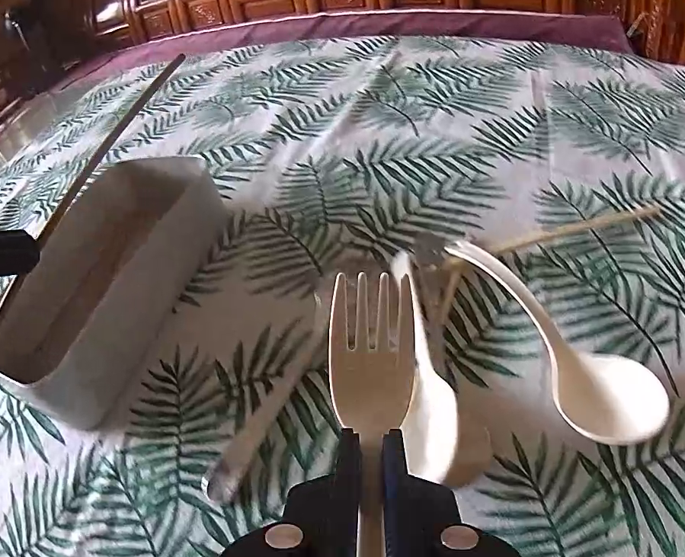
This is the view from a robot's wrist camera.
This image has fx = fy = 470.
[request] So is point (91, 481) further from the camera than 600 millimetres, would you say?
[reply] No
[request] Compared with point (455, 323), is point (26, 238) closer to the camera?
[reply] Yes
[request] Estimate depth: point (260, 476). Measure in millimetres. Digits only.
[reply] 217
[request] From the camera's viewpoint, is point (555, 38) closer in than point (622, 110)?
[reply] No
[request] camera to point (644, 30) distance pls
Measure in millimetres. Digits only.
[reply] 763
